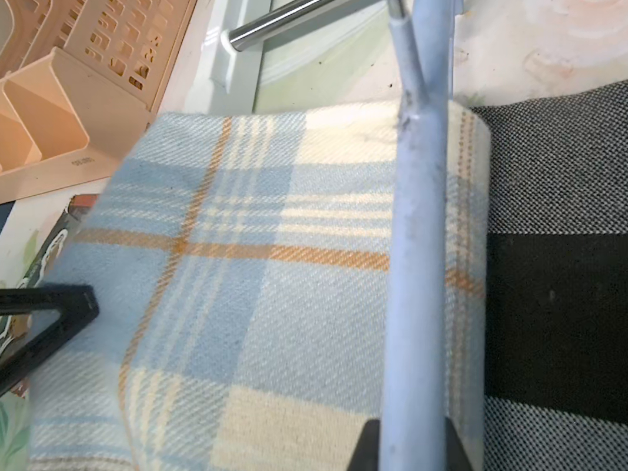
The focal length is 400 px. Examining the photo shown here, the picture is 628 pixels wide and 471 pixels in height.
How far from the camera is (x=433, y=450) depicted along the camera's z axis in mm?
70

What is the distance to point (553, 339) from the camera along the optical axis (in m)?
0.163

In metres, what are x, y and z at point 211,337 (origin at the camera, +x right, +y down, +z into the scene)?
(-0.045, 0.044, 0.204)

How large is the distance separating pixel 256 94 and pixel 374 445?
1.082ft

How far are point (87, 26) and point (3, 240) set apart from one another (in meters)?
0.283

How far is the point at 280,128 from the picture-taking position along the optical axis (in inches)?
9.54

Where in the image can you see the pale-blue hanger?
[414,269]

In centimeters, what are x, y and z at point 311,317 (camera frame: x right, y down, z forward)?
(0.1, 3.4, 18.4)

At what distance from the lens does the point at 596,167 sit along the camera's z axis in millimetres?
173

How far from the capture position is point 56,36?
1.539 ft

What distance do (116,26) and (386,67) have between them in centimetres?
29.5

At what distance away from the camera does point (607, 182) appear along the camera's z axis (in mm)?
168

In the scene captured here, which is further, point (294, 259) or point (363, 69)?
point (363, 69)

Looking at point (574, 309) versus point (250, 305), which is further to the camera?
point (250, 305)

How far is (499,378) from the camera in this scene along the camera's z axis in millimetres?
172

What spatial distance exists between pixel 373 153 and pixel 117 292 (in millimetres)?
147

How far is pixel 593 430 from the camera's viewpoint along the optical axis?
0.147 metres

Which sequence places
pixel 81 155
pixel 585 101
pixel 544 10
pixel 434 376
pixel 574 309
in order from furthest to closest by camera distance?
1. pixel 81 155
2. pixel 544 10
3. pixel 585 101
4. pixel 574 309
5. pixel 434 376
